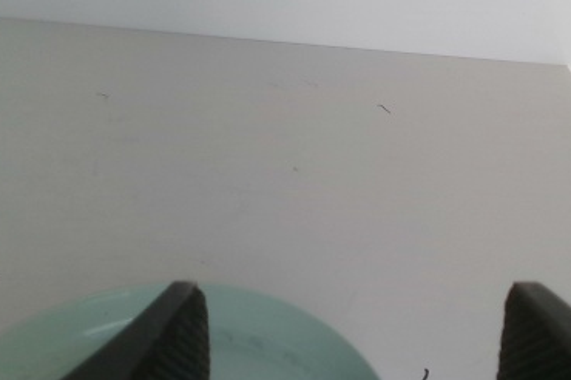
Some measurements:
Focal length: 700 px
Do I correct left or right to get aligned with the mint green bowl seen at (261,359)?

left

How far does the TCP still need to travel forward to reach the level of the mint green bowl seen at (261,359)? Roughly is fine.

16 cm

